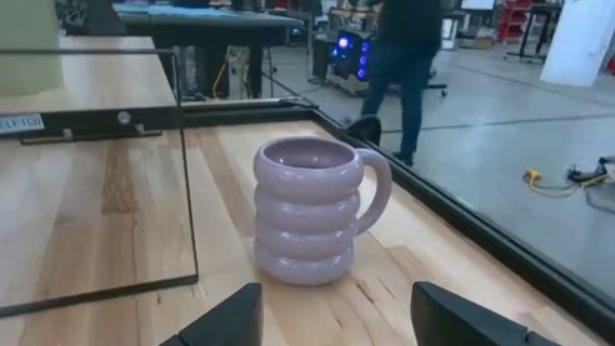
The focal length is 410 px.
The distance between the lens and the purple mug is 29.2 cm.
